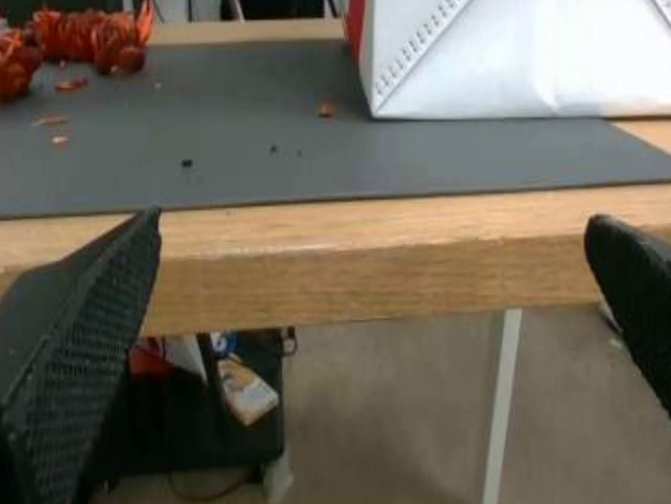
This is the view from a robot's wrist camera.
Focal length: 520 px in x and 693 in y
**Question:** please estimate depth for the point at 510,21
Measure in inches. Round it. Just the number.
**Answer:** 10

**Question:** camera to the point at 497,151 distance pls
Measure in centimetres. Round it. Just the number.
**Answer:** 22

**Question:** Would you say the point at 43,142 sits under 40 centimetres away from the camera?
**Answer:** yep

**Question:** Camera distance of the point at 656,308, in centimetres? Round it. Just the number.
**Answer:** 10

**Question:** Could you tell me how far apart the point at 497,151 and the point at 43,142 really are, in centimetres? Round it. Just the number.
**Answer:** 22

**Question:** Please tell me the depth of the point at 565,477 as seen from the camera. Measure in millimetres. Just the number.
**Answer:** 1161

